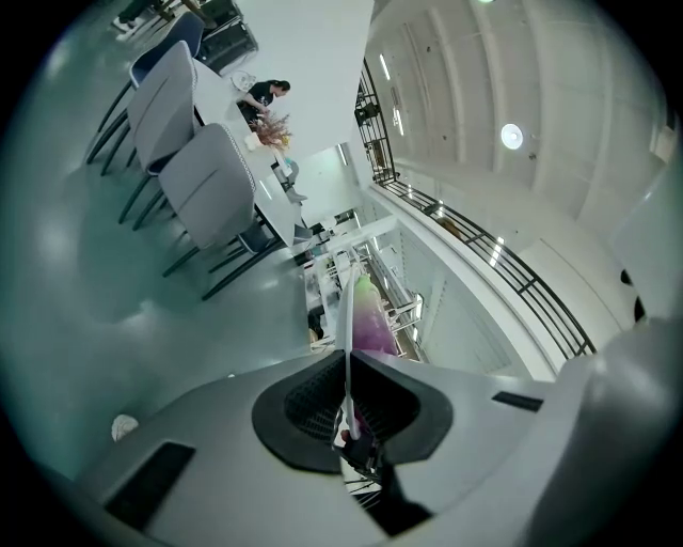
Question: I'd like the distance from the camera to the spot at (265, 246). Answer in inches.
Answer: 48.0 inches.

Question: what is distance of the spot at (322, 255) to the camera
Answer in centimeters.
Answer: 359.3 centimeters.

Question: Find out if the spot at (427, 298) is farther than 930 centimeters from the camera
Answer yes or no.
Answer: No.

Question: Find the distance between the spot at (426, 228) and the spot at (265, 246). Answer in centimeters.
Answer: 304.2 centimeters.

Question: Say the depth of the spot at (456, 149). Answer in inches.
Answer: 168.4 inches.

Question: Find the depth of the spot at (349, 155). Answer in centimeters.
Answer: 471.9 centimeters.

